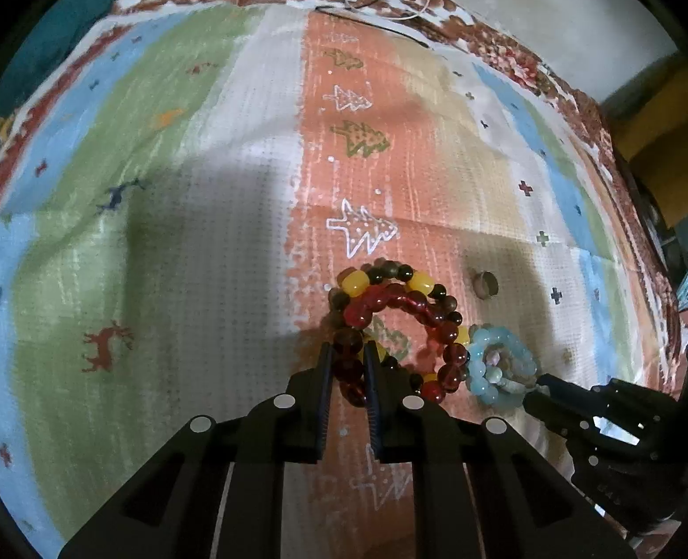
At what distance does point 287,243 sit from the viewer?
13.8 centimetres

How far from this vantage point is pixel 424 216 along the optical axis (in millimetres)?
173

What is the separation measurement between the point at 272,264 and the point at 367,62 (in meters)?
0.254

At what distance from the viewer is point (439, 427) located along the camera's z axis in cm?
6.4

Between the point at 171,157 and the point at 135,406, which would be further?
the point at 171,157

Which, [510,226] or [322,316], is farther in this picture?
[510,226]

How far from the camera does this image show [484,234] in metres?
0.186

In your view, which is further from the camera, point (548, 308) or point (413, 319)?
point (548, 308)

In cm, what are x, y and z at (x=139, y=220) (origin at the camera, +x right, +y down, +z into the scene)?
(-10.5, -3.1, 10.8)

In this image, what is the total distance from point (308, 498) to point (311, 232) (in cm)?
13.6

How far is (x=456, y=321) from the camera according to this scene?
146mm

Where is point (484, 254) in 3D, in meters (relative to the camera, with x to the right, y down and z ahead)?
(0.103, -0.019, 0.180)

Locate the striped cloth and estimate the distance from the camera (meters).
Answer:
[188, 224], 0.122 meters

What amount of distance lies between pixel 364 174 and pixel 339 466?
16.7 centimetres

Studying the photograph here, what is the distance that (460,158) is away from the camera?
0.206m

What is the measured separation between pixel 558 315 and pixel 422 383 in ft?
0.535

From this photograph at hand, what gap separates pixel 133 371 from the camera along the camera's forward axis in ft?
0.306

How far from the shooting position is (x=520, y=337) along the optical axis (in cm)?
16.7
